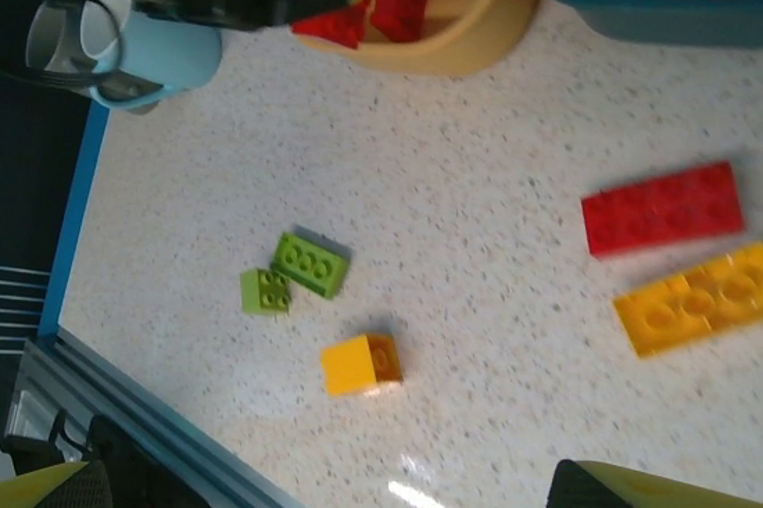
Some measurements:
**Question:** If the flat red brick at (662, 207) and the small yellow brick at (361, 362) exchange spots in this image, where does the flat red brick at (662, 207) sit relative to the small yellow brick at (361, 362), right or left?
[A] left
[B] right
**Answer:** A

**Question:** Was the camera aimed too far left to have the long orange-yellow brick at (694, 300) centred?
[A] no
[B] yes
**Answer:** B

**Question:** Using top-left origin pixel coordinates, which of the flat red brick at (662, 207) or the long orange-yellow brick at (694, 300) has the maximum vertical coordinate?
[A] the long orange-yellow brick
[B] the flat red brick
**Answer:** A

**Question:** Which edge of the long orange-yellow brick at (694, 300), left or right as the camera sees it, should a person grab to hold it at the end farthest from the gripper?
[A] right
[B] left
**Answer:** A

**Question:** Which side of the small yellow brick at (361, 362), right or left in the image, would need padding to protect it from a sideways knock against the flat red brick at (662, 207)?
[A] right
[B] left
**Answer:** A

